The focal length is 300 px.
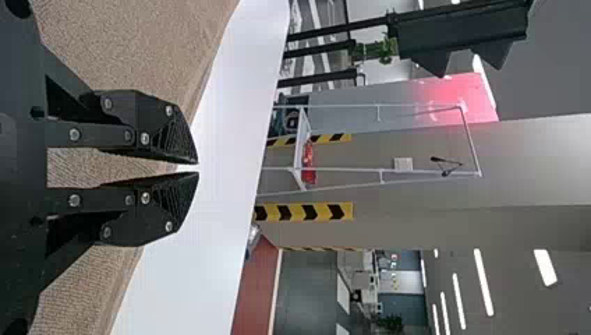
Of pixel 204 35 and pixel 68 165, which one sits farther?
pixel 204 35

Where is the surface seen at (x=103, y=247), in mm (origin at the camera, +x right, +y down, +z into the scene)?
(-140, 58, 214)

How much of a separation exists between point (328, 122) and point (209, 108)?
87.14 inches

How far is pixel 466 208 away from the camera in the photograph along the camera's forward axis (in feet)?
6.175

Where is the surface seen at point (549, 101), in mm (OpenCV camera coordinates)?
(2765, -720, 3319)

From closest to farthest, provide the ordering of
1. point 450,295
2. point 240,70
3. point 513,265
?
point 240,70 → point 513,265 → point 450,295

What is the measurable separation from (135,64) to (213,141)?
0.496ft

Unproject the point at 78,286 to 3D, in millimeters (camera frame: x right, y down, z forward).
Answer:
(-144, 79, 195)

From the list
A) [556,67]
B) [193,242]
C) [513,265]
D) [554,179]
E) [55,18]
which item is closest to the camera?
[55,18]

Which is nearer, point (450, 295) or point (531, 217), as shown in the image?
point (531, 217)

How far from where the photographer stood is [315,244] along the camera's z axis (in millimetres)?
2673

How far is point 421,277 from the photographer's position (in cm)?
1234.5

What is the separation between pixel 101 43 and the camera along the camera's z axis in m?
0.220

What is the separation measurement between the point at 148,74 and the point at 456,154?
2.177 metres

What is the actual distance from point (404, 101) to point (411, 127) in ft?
1.053

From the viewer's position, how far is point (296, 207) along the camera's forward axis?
86.69 inches

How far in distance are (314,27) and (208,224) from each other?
5361 mm

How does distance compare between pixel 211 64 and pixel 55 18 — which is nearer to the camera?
pixel 55 18

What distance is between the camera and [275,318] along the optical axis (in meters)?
2.887

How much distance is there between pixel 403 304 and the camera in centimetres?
1211.9

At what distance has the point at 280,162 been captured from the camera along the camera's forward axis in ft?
7.942

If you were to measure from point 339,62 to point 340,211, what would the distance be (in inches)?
248.58

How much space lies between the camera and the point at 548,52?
10.523ft
